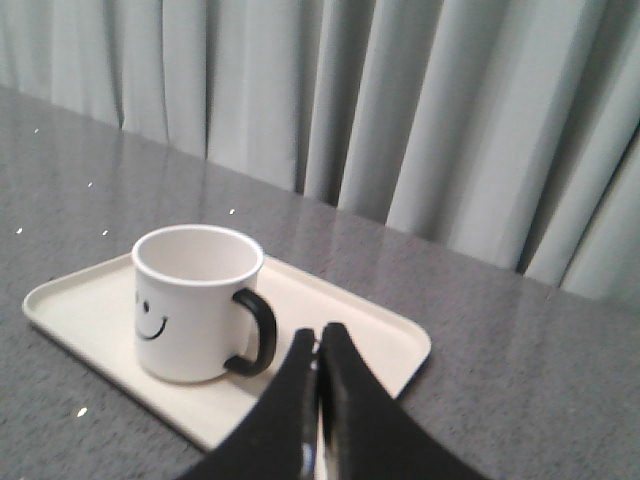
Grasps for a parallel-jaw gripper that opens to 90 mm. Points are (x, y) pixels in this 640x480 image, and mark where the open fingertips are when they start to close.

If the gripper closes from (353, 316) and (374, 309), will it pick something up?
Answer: Yes

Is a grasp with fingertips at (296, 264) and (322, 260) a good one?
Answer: No

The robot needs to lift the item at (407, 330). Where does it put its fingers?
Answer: [[376, 337], [425, 327]]

